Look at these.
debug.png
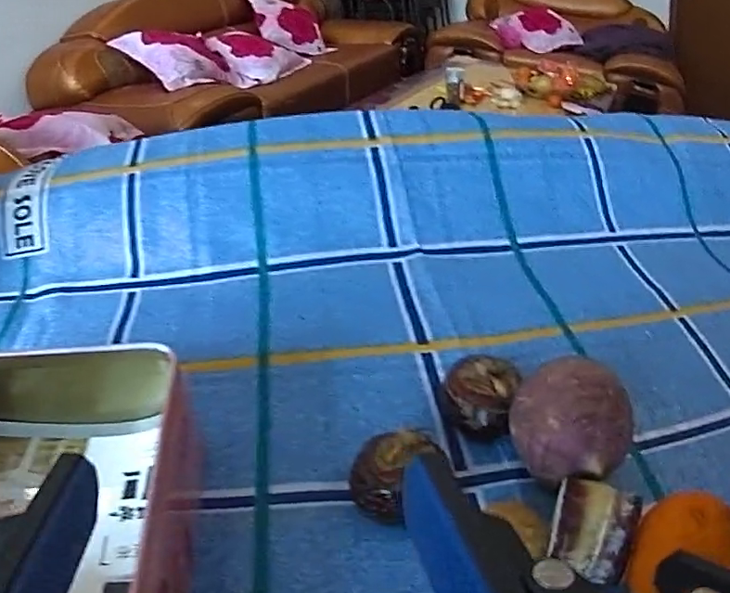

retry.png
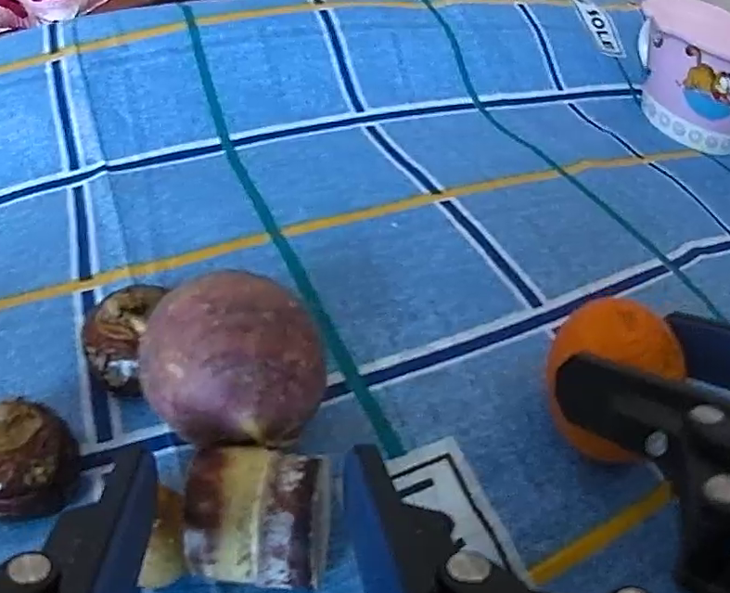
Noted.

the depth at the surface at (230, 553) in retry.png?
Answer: around 10.6 cm
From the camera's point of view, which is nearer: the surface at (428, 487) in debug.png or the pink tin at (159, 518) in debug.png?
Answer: the surface at (428, 487) in debug.png
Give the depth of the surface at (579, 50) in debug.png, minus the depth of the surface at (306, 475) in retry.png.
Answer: 277.3 cm
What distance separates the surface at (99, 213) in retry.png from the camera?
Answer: around 23.0 cm
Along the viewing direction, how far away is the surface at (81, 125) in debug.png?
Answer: around 120.0 cm
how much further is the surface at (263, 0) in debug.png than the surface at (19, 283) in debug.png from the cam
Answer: around 243.6 cm
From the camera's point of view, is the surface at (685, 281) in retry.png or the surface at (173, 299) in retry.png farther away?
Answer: the surface at (685, 281) in retry.png
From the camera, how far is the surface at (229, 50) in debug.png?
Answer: around 223.2 cm
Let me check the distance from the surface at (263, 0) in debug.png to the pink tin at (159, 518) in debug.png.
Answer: around 312.4 cm
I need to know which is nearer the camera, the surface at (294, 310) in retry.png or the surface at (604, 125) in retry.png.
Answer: the surface at (294, 310) in retry.png
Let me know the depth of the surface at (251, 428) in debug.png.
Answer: around 22.7 cm
